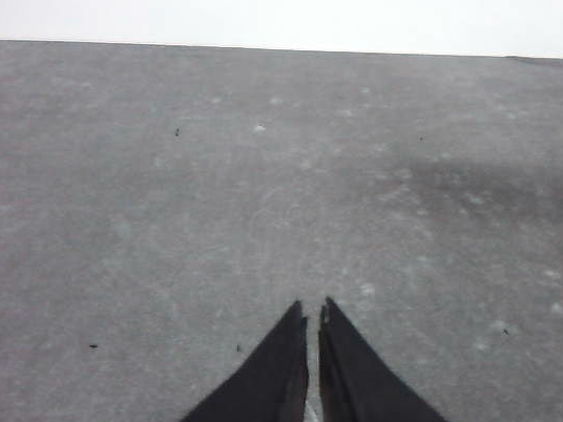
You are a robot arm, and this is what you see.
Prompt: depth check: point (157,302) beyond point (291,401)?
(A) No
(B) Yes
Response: (B)

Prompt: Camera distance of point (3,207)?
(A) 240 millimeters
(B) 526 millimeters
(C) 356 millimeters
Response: (C)

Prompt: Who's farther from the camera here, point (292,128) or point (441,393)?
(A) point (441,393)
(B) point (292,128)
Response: (B)

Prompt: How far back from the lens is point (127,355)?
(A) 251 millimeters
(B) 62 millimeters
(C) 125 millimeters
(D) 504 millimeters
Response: (A)

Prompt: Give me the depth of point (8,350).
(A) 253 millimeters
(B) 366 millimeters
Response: (A)

